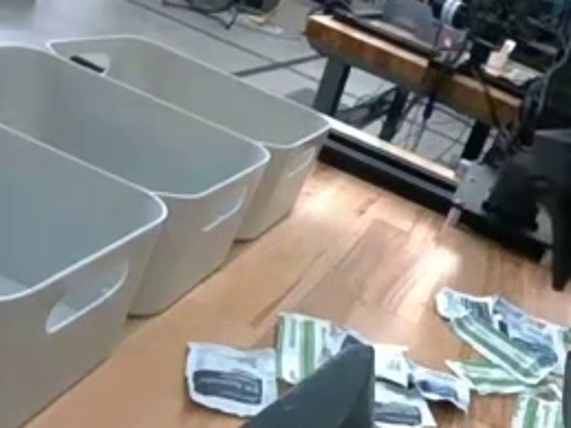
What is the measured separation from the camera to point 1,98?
51.8cm

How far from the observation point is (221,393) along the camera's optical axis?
374 millimetres

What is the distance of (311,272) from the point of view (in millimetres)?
534

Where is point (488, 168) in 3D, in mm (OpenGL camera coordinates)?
(210, 47, -720)

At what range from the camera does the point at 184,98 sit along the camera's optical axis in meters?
0.640

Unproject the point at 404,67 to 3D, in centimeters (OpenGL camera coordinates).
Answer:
(18.4, 22.2, -109.2)

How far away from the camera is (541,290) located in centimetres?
63.0

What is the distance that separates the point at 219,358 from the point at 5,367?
0.133 meters

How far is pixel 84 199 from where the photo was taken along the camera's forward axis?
0.389m

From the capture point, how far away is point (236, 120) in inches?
24.58

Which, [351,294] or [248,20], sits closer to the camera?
[351,294]

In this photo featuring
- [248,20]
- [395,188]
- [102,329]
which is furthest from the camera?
[248,20]

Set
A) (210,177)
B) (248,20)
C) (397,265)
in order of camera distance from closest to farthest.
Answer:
(210,177) → (397,265) → (248,20)

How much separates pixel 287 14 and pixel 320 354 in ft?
12.512

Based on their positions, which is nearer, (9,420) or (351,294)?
(9,420)

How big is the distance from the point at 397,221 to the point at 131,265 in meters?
0.376

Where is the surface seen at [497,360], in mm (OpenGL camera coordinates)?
(150, -104, -485)

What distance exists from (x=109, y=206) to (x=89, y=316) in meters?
0.071

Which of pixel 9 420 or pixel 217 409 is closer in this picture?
pixel 9 420

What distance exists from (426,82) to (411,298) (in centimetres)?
60.2

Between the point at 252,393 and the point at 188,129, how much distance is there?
0.664ft

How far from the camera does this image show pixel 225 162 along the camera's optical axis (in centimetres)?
49.9

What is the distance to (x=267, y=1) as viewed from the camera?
12.679 ft
